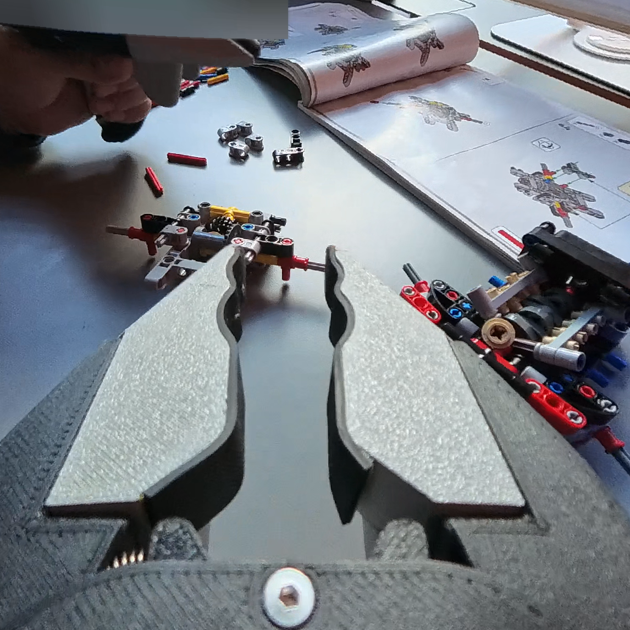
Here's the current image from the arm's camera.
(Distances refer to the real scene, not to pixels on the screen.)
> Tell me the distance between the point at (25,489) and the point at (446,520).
6.1 cm
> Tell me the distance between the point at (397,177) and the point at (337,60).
13.5 cm
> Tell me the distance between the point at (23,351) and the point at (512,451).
22.0 cm
